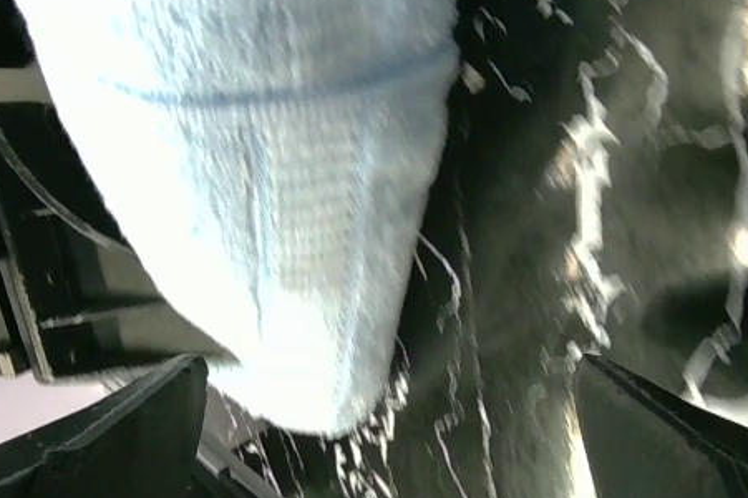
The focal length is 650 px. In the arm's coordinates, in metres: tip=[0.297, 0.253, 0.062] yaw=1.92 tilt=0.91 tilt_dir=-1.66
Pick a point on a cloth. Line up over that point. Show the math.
Cloth: pixel (244, 39)
Going straight down, the gripper lands at: (531, 295)
Error right in the image ≈ -0.025 m
Error up in the image ≈ 0.071 m
Image right, in the arm's axes = (cos(yaw), sin(yaw)) = (cos(1.92), sin(1.92)) = (-0.342, 0.940)
Image up, in the arm's axes = (-sin(yaw), cos(yaw)) = (-0.940, -0.342)
Move = error right * image right + error up * image up = -0.025 * (-0.342, 0.940) + 0.071 * (-0.940, -0.342) = (-0.058, -0.048) m
New position = tip + move = (0.297, 0.253) + (-0.058, -0.048) = (0.239, 0.205) m
Distance to move = sqrt((-0.058)^2 + (-0.048)^2) = 0.075 m
Lined up already (within 0.02 m)? 0.075 >= 0.02, so no
